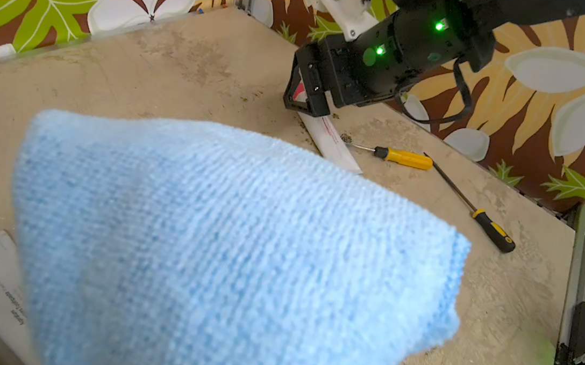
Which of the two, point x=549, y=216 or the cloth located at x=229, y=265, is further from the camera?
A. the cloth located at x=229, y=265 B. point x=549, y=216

B. point x=549, y=216

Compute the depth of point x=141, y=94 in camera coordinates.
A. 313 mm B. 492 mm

B. 492 mm

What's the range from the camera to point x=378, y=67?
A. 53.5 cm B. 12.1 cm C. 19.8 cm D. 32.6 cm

D. 32.6 cm

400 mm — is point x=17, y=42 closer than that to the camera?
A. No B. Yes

A. No

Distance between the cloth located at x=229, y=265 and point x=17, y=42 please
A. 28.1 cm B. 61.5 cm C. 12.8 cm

B. 61.5 cm

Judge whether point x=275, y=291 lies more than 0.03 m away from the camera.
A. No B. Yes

B. Yes

